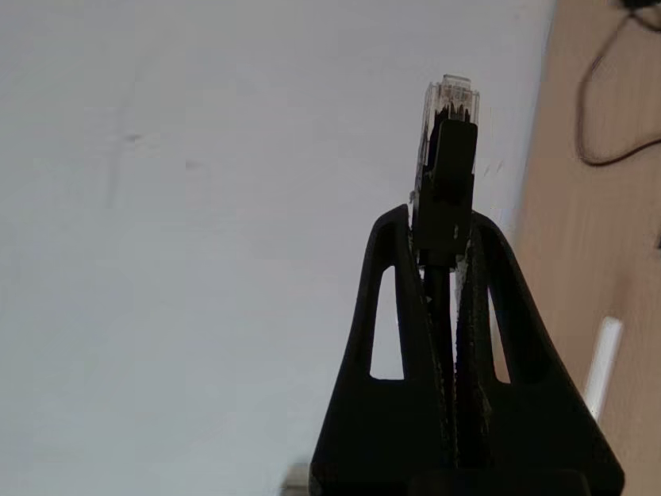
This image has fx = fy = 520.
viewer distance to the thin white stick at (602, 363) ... 0.37 m
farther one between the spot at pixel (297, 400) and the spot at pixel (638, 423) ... The spot at pixel (297, 400)
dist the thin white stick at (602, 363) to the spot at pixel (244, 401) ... 0.30 m
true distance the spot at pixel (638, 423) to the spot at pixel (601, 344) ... 0.06 m
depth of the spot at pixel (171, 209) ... 0.45 m
